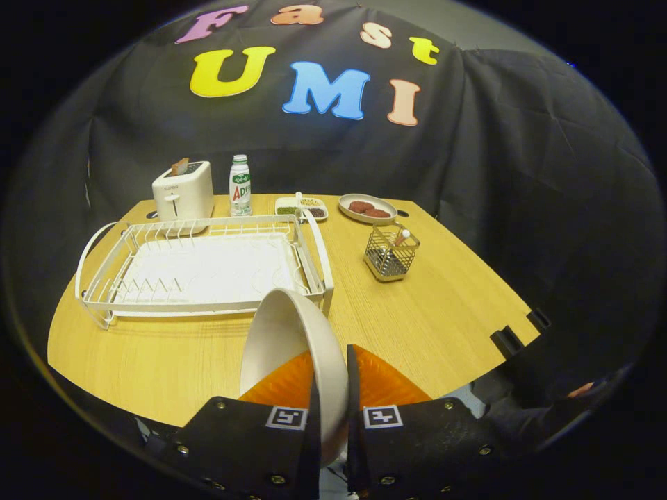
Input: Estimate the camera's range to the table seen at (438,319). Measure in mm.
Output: It's 320 mm away.
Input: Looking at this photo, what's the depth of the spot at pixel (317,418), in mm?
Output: The spot at pixel (317,418) sits about 61 mm away.
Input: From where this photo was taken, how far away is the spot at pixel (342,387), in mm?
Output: The spot at pixel (342,387) sits about 85 mm away.
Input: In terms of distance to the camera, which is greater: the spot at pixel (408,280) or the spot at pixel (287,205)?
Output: That's the spot at pixel (287,205).
